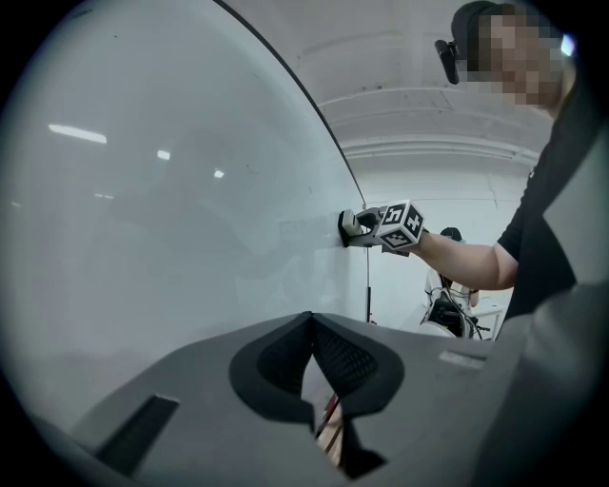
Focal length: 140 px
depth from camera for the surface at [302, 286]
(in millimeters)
198 mm

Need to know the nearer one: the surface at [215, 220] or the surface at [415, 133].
the surface at [215, 220]

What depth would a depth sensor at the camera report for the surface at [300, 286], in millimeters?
194 mm

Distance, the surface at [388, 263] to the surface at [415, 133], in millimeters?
1966 mm

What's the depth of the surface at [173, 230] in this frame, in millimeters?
72 mm

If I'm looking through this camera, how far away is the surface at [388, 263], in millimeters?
1889 mm

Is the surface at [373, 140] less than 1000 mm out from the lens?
nope

